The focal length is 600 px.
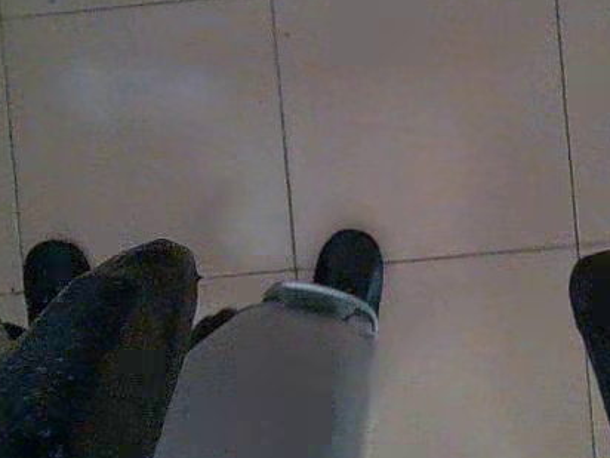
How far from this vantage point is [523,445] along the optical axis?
618mm

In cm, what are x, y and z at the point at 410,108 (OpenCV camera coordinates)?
(11.0, -12.5, 61.2)

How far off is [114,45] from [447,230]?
398 millimetres

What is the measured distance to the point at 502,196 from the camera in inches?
23.97

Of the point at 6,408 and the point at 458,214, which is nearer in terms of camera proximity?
the point at 6,408

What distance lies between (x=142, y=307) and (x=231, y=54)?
1.895ft

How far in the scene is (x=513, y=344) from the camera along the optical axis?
24.20 inches

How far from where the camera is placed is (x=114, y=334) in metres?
0.071

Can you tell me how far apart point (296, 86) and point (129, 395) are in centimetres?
57.2

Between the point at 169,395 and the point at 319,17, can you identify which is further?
the point at 319,17

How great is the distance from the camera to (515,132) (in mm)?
605

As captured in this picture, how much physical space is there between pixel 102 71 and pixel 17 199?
16.3 centimetres

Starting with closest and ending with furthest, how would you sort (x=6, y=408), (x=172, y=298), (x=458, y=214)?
(x=6, y=408), (x=172, y=298), (x=458, y=214)

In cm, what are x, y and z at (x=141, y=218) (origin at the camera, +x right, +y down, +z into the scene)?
(-17.2, -1.1, 63.4)

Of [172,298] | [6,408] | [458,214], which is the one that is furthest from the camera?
[458,214]

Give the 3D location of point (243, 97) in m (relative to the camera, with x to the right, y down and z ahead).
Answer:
(-0.064, -0.137, 0.622)

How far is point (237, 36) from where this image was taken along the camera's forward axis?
620 millimetres

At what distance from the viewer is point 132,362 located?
74 millimetres

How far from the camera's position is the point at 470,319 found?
618mm

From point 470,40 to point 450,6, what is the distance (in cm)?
4.0

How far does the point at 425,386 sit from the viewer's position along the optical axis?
24.60 inches

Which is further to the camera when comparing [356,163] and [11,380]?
[356,163]

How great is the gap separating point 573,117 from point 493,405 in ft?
1.023
